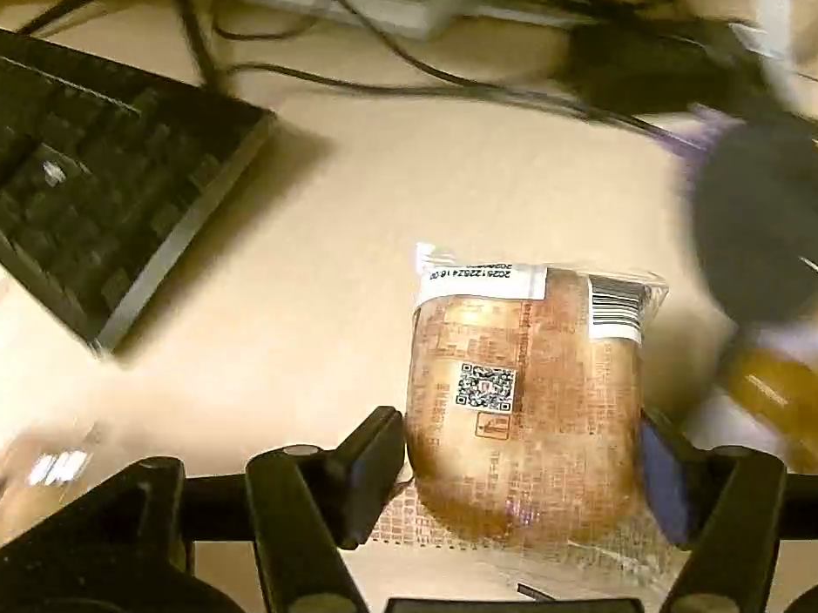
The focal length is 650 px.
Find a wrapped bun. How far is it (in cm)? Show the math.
Location: (523, 394)
Opposite edges: (407, 387), (638, 419)
Size in pixels = sqrt((638 - 407)^2 + (419 - 387)^2) = 233 px
Physical size ≈ 4.9 cm
Distance = focal length * physical size / size in pixels = 650 * 4.9 / 233 = 13.7 cm
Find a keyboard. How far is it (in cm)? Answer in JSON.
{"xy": [70, 168], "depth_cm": 26.9}
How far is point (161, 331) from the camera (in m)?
0.250
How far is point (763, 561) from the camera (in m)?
0.063
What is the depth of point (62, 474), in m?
0.204
